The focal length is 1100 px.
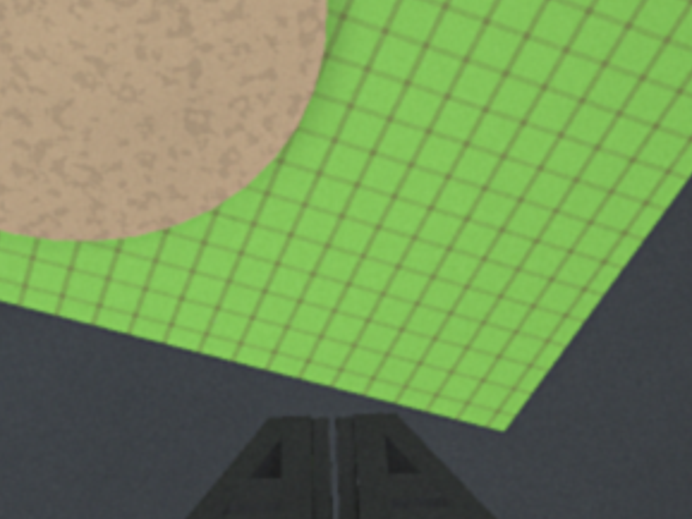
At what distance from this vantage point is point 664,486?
302mm

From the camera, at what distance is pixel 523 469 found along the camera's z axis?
11.64 inches

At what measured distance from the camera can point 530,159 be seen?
0.233 metres

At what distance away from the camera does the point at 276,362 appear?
0.266 metres
